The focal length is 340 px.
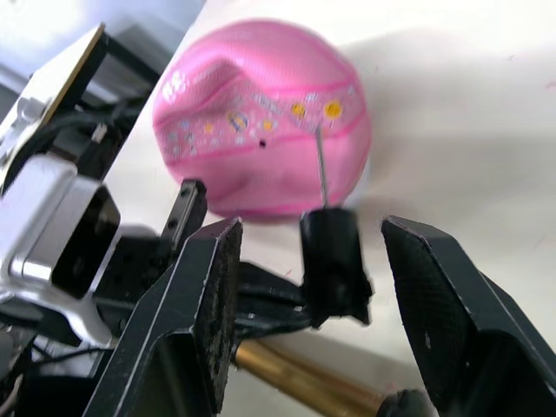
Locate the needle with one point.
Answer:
(321, 166)

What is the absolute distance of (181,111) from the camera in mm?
254

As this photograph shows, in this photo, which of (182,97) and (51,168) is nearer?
(51,168)

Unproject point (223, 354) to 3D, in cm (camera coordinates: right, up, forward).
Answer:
(-1.2, -3.1, 7.1)

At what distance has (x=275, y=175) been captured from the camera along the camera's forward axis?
0.243 metres

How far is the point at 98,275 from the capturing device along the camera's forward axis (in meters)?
0.157

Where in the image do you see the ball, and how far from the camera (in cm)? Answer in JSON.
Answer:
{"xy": [261, 114], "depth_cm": 25.3}

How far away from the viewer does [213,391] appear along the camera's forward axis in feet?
0.208

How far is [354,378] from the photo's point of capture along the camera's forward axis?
21.7 cm

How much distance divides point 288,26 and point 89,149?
0.152 meters

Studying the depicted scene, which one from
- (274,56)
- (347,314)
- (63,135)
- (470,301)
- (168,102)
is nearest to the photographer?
(470,301)

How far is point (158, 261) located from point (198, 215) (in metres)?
0.042

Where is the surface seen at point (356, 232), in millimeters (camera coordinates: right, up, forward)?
(23, -8, 103)

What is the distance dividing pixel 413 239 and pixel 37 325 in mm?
191

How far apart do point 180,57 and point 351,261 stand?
200 mm

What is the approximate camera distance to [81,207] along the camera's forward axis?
121 millimetres

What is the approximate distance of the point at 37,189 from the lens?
11.9 centimetres

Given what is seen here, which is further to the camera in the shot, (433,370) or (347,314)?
(347,314)

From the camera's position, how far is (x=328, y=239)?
10.0cm
